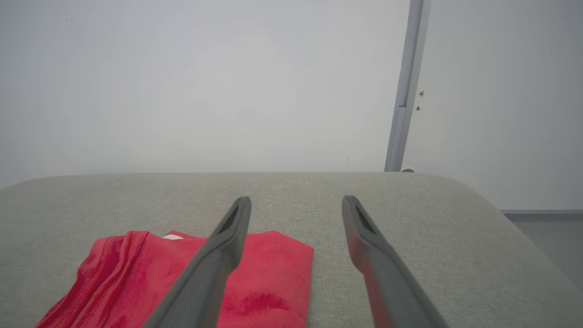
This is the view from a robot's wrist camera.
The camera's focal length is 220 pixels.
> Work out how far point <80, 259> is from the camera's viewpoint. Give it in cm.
Maybe 27.4 centimetres.
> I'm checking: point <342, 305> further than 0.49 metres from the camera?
no
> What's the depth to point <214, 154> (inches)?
The depth is 25.6 inches.
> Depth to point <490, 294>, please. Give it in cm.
21.1 centimetres.
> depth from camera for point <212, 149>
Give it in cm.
Approximately 64.2 centimetres.
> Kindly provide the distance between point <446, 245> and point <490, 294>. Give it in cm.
Roughly 6.4 centimetres in a straight line.
